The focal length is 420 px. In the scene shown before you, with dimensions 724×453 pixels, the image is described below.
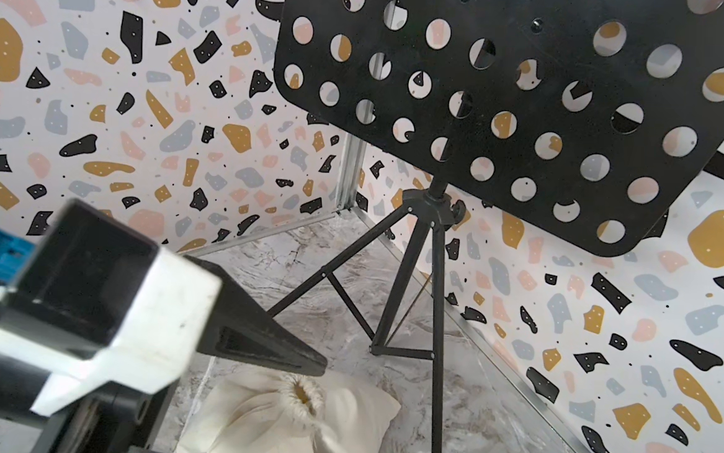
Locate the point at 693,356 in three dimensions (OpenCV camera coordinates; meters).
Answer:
(0.398, 0.146, 0.495)

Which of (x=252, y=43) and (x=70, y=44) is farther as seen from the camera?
(x=252, y=43)

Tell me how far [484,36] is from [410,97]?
0.265ft

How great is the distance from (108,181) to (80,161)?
4.8 cm

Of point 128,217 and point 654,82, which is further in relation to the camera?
point 128,217

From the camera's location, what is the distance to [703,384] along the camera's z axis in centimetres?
49.3

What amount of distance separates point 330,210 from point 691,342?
2.252 feet

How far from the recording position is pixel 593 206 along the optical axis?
1.267 feet

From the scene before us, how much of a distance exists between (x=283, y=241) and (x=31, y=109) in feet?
1.349

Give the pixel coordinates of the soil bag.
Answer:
(273, 430)

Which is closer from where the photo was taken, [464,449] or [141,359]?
[141,359]

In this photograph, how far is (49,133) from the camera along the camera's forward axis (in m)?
0.565

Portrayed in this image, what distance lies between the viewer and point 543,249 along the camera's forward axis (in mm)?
622

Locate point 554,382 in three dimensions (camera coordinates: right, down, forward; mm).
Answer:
(305, 232, 649)

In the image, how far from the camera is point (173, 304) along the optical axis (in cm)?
11.5

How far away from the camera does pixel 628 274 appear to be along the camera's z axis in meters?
0.536

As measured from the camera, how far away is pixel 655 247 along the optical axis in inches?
19.97

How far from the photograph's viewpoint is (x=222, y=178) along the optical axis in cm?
75.9
